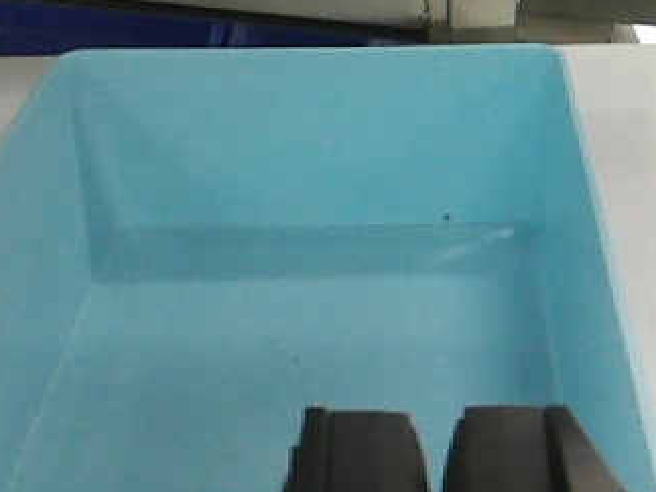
**Question:** Say the depth of the blue tub @ (309,157).
**Answer:** Looks like 498 mm.

**Question:** Say the depth of the point at (265,255).
**Answer:** Looks like 508 mm.

**Question:** Say the depth of the point at (68,108).
**Answer:** Looks like 481 mm.

**Question:** Say the depth of the point at (74,141).
**Answer:** Looks like 490 mm.

**Question:** Say the depth of the point at (376,13).
**Answer:** Looks like 674 mm.

